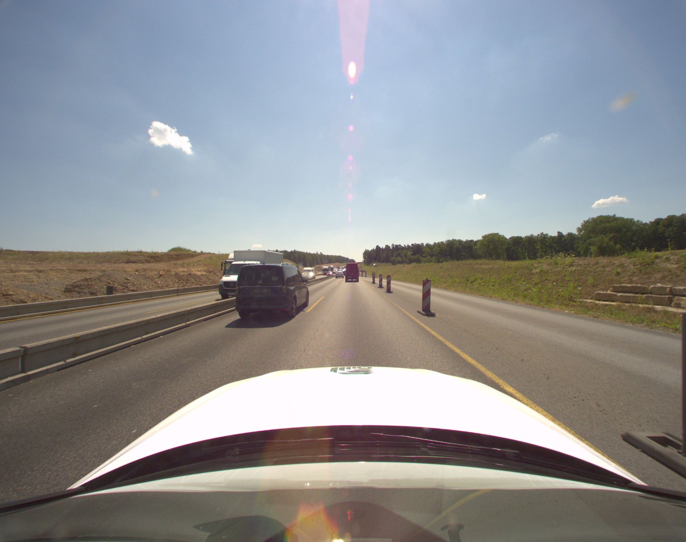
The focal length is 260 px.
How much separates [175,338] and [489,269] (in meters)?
25.1

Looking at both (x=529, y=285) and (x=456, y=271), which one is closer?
(x=529, y=285)

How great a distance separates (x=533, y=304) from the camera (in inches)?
456

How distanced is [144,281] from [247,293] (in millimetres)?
20844

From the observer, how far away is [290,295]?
802 centimetres

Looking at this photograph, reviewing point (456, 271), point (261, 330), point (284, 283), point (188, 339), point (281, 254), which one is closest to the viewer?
point (188, 339)

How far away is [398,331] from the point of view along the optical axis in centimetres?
632

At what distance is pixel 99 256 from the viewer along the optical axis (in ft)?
190

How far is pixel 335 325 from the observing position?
23.5ft

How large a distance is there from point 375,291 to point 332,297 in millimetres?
4901

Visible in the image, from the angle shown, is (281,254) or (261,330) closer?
(261,330)

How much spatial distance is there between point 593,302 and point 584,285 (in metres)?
2.29

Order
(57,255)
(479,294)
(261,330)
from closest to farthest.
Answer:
(261,330)
(479,294)
(57,255)

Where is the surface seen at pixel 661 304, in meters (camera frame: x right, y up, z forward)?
(12.04, -1.33, 9.86)

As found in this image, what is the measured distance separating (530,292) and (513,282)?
119 inches

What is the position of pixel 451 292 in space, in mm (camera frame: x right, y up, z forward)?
(7192, -1547, 17740)

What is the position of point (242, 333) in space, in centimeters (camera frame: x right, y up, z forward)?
(-266, -159, 647)

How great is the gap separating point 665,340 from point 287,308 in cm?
873

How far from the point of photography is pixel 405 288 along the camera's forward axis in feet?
69.7

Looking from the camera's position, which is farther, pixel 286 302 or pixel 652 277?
pixel 652 277

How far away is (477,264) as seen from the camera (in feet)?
90.6

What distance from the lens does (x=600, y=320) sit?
292 inches

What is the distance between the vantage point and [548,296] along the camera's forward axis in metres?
13.9
